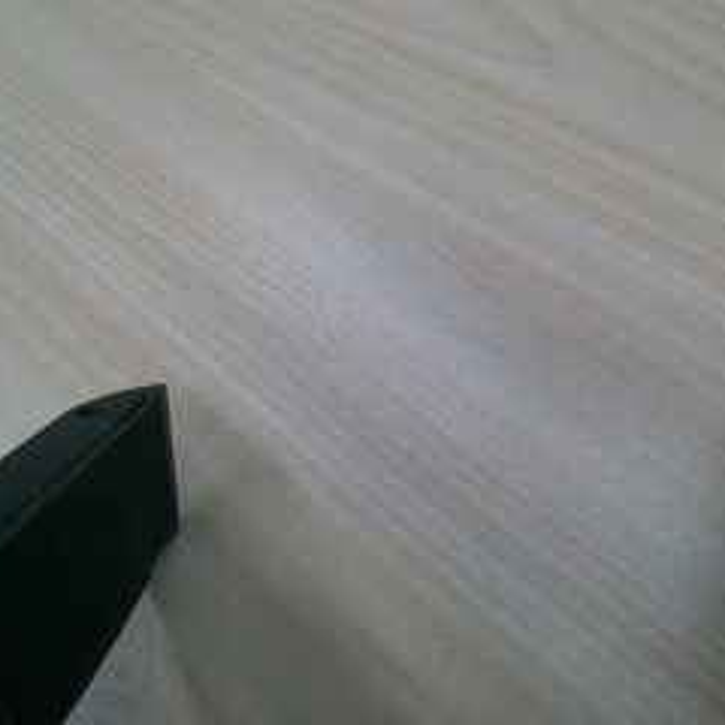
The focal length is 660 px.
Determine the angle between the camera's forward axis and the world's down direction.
about 27°
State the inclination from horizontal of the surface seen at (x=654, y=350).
about 0°
